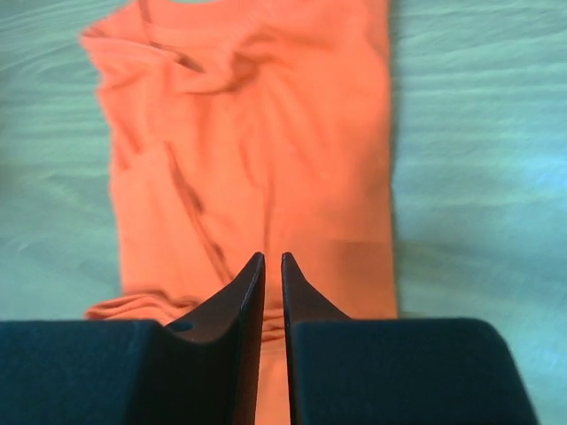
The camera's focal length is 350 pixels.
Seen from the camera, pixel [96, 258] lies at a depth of 11.7 inches.
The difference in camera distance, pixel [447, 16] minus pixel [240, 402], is 3.2 inches.
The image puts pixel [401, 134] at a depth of 7.0 inches.
